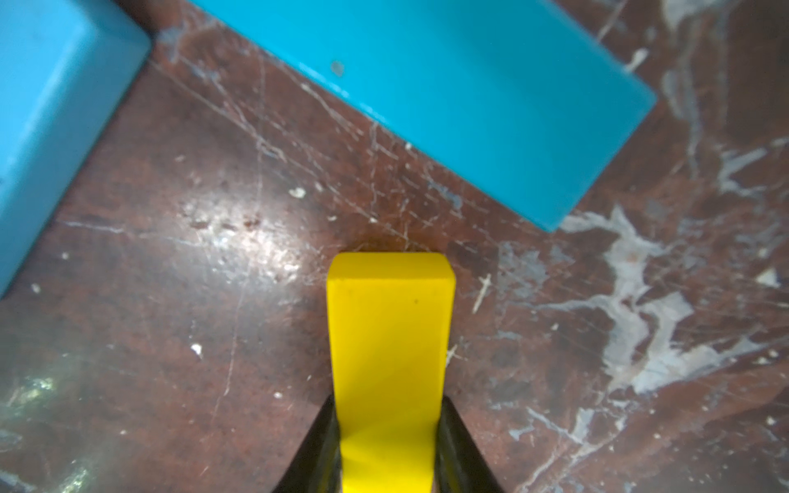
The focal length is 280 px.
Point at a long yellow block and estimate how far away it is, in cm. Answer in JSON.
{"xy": [390, 293], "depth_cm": 6.4}
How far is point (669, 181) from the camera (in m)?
0.072
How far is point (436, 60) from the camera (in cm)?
4.8
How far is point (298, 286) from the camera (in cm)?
8.0
